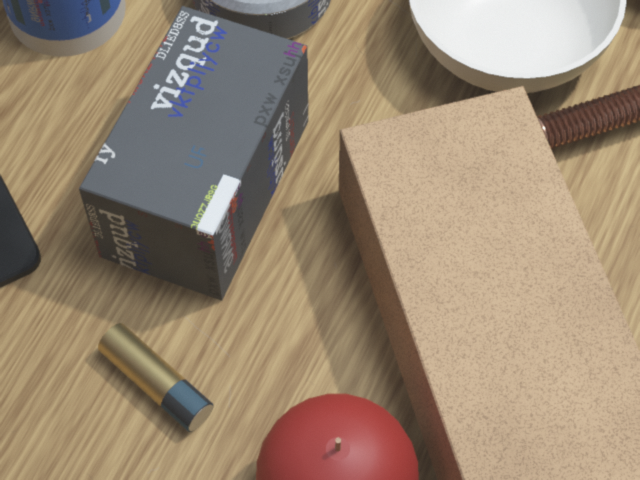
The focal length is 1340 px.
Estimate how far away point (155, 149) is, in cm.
66.4
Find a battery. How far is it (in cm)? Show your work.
Pixel: (155, 377)
Edge pixels: (106, 333), (204, 421)
Size in the image = √((204 - 106)² + (421 - 333)²) = 132 px
Physical size ≈ 6.7 cm
Depth = focal length · physical size / size in the image = 1340 · 6.7 / 132 = 68.0 cm
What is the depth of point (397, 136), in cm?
68.0
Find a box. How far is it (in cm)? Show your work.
Pixel: (198, 152)
Edge pixels: (138, 270), (254, 29)
Size in the image = √((254 - 138)² + (270 - 29)²) = 267 px
Physical size ≈ 14.0 cm
Depth = focal length · physical size / size in the image = 1340 · 14.0 / 267 = 70.3 cm
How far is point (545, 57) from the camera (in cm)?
77.4
